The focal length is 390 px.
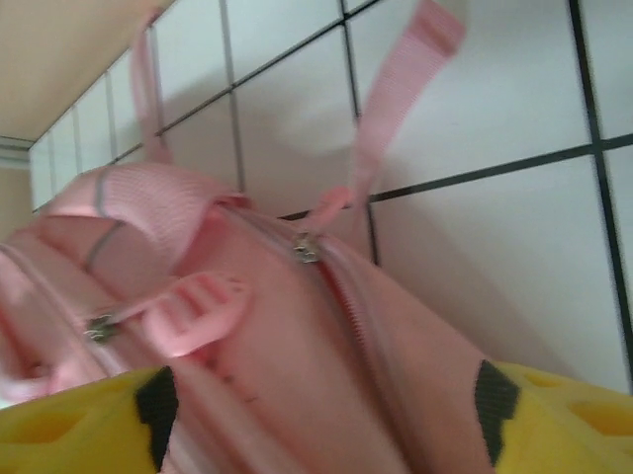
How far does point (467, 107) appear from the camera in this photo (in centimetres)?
17.0

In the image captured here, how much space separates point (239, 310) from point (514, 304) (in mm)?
112

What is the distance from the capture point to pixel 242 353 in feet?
0.463

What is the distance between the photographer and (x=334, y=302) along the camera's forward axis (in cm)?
14.9

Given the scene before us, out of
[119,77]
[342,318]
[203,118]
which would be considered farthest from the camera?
[119,77]

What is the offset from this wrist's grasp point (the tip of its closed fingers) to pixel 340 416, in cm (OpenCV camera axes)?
(0.6, 2.0, 2.9)

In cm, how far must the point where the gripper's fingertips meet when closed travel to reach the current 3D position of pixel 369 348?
4.7

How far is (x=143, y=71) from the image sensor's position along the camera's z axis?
358 mm

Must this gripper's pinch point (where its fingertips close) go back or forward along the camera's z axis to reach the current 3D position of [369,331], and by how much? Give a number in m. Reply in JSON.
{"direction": "forward", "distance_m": 0.046}

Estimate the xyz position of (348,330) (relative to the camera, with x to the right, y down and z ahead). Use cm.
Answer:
(1.2, 3.2, 14.2)

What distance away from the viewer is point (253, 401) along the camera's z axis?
0.129 metres

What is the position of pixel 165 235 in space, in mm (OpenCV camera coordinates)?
(-72, -3, 187)

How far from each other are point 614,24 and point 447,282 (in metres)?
0.113

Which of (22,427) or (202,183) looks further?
(202,183)

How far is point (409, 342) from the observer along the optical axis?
137mm

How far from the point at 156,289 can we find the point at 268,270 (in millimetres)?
49

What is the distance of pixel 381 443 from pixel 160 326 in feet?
0.288

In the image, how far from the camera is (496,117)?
0.163 m

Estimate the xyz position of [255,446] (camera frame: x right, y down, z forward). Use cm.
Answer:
(-1.8, 6.0, 11.4)

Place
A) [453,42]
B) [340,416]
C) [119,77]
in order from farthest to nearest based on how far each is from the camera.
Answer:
[119,77]
[453,42]
[340,416]

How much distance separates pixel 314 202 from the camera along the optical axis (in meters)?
0.228

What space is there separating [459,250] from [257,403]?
10.7 cm

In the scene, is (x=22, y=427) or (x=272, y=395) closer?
(x=22, y=427)

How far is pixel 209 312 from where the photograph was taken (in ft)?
0.479

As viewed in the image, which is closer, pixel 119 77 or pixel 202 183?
pixel 202 183

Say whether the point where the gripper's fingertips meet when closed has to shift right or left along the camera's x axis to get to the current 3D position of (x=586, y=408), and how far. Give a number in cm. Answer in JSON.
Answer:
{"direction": "right", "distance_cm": 4.6}
